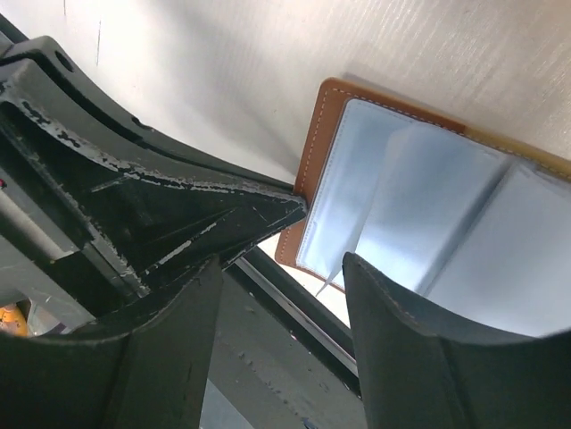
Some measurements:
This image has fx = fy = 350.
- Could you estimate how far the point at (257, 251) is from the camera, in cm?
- 22.9 cm
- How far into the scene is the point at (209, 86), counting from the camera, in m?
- 0.199 m
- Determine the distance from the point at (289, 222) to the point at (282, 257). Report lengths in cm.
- 3.7 cm
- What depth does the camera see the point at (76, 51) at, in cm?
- 25.2 cm
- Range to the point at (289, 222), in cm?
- 17.3 cm
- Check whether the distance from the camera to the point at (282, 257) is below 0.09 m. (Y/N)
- N
